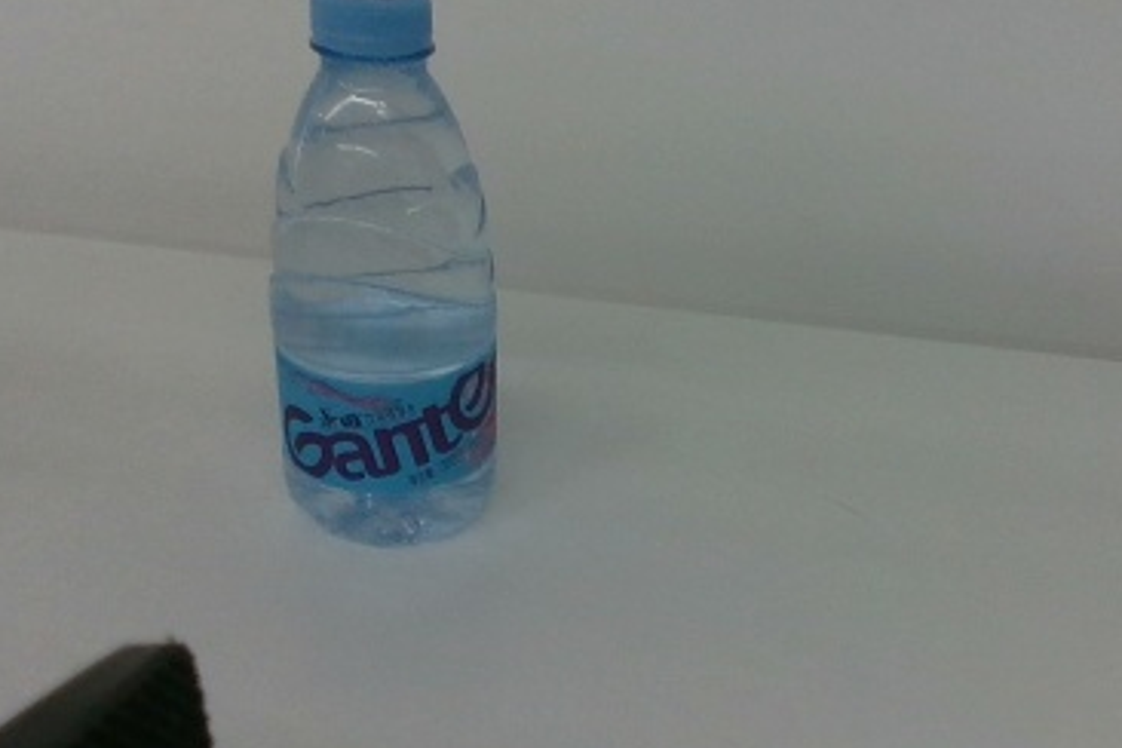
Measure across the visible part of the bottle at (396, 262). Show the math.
True size ≈ 6.1 cm
Edges: (274, 262), (492, 262)
Size in the image = 492 - 274 = 218 px
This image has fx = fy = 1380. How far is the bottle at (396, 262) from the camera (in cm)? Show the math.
Depth = focal length × true size / size in the image = 1380 × 6.1 / 218 = 38.6 cm
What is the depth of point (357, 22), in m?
0.368
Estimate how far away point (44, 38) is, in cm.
62.4
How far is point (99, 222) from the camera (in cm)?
66.5
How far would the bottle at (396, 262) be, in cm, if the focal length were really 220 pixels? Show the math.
Depth = focal length × true size / size in the image = 220 × 6.1 / 218 = 6.2 cm
